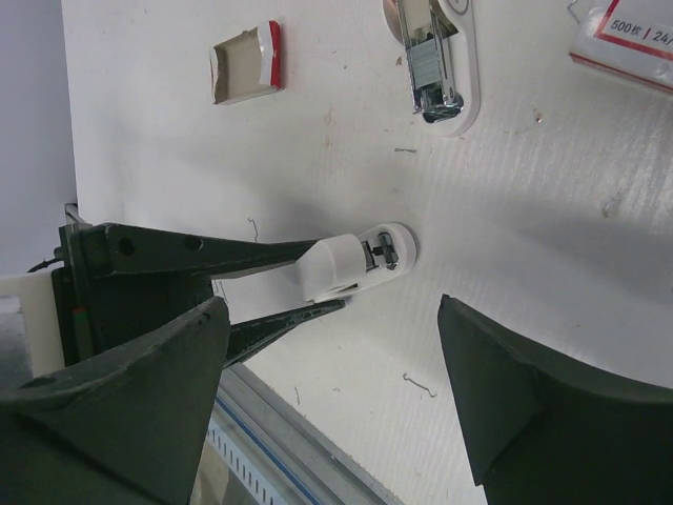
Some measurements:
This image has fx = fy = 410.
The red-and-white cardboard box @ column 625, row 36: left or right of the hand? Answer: Right.
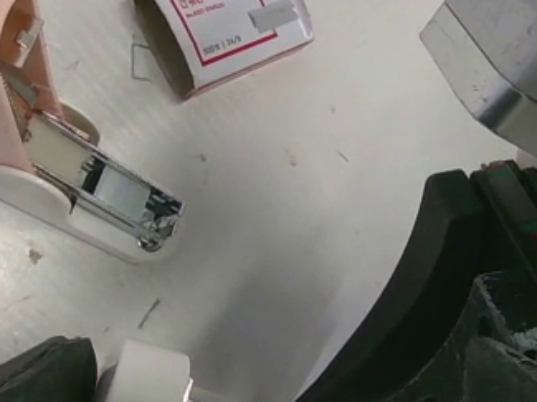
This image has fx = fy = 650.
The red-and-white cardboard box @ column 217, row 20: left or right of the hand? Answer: Left.
